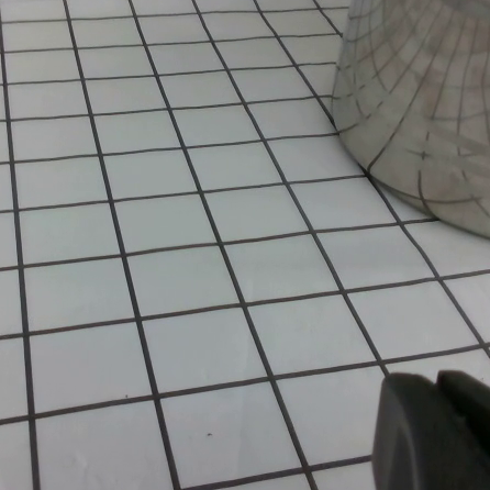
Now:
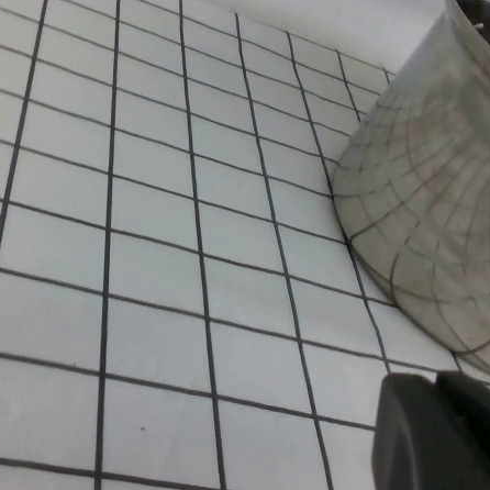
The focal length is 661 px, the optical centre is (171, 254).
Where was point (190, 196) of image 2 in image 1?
[194, 190]
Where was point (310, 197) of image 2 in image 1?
[315, 142]
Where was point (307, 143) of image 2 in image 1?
[297, 89]
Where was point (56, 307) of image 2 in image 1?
[94, 348]
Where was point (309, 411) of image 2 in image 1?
[372, 359]
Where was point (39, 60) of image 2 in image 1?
[13, 121]
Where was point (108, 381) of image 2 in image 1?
[163, 401]
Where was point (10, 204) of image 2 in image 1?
[25, 268]
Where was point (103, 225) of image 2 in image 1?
[118, 253]
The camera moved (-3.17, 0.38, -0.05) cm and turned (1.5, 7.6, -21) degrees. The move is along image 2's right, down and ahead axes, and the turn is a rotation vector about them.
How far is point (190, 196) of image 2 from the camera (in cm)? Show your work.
In image 1: (194, 190)
Lens distortion: small
With the camera's turn undone = (194, 190) rotated by (-1.5, -7.6, 21) degrees = (126, 204)
Disparity in x = 126 - 190 = -64 px
Pixels from centre = 126 - 171 = -45 px
Depth = (focal length * move right - pixels from centre * move ahead) / disparity = (661 * (-3.17) - (-45) * (-0.05)) / (-64) = (-2095.37 - 2.25) / (-64) = -2097.62 / (-64) = 32.8 cm
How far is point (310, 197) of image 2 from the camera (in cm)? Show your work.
In image 1: (315, 142)
Lens distortion: small
With the camera's turn undone = (315, 142) rotated by (-1.5, -7.6, 21) degrees = (253, 204)
Disparity in x = 253 - 310 = -57 px
Pixels from centre = 253 - 171 = 82 px
Depth = (focal length * move right - pixels from centre * move ahead) / disparity = (661 * (-3.17) - 82 * (-0.05)) / (-57) = (-2095.37 - (-4.1)) / (-57) = -2091.27 / (-57) = 36.7 cm
